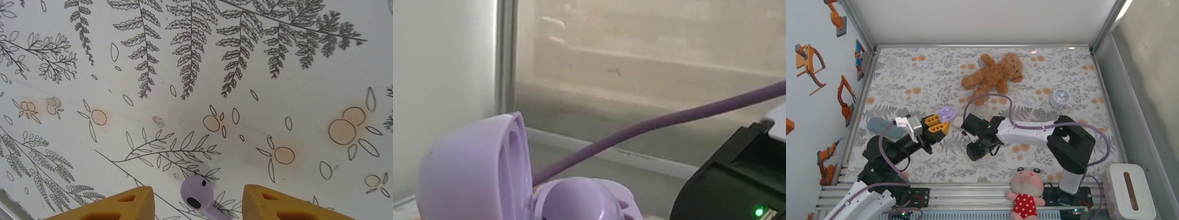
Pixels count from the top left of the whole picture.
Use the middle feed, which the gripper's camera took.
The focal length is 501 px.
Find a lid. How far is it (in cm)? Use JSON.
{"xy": [473, 190], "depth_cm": 7.3}
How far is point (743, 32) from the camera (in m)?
0.833
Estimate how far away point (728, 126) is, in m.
0.870
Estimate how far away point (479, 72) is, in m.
1.015
